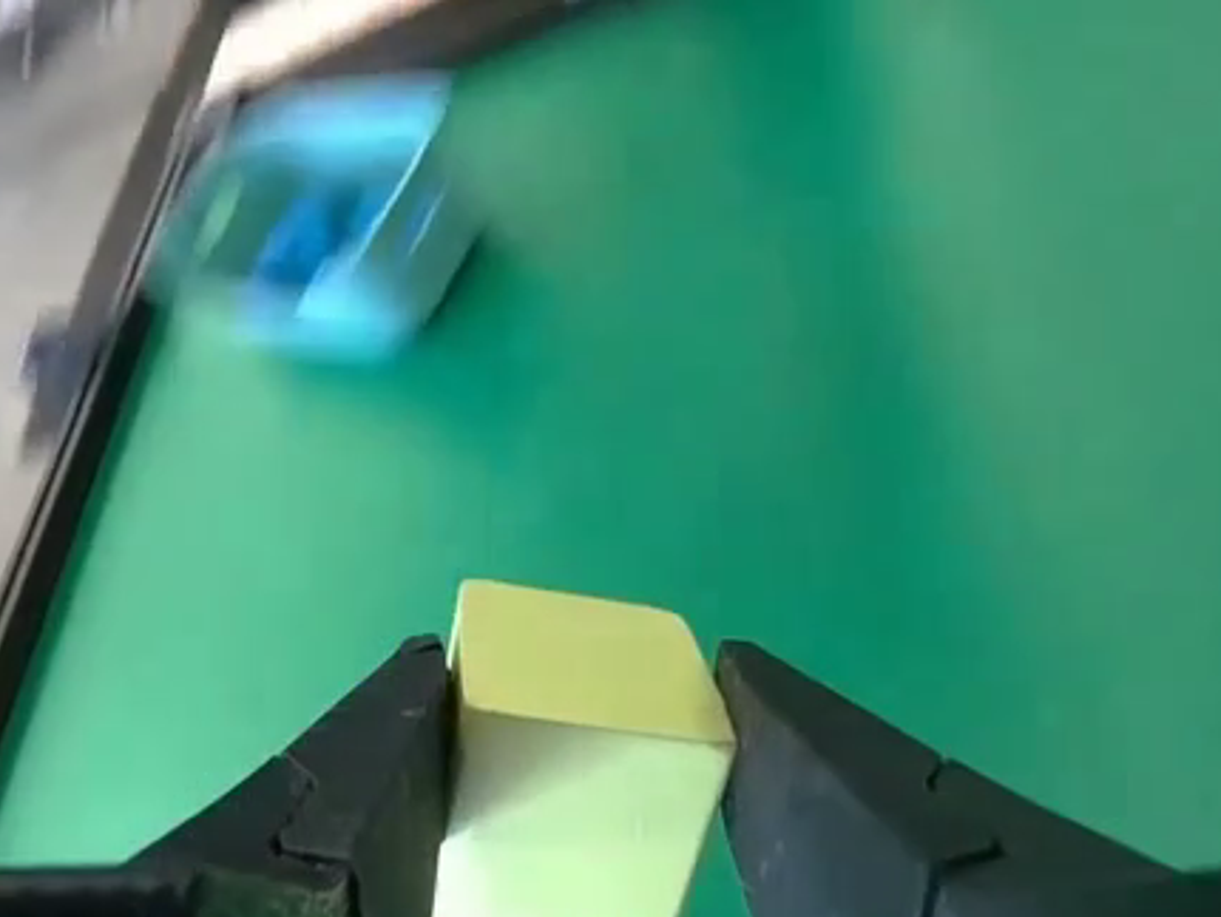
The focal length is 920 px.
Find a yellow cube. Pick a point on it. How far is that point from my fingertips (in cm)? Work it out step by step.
Where the fingertips would meet: at (584, 679), depth ≈ 11.0 cm
Yellow cube: at (560, 753), depth ≈ 8.9 cm
Ahead = object depth − fingertip depth = 8.9 − 11.0 = -2.1 cm
Right of the fingertips ≈ -0.4 cm
Down from the fingertips ≈ 0.4 cm
Distance = √(ahead² + right² + down²) = √((-2.1)² + (-0.4)² + 0.4²) = 2.2 cm
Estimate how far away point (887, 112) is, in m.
0.34
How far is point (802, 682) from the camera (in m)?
0.09
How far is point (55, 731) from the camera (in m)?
0.41
